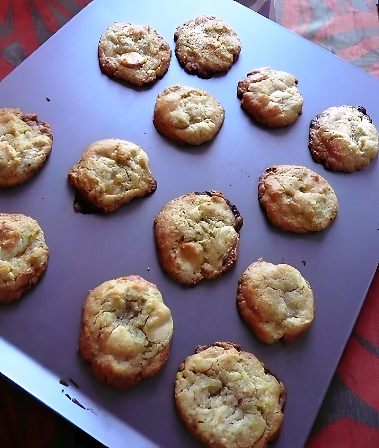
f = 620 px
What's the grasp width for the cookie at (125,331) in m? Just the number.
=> 0.072
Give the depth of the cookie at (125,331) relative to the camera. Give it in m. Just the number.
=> 0.388
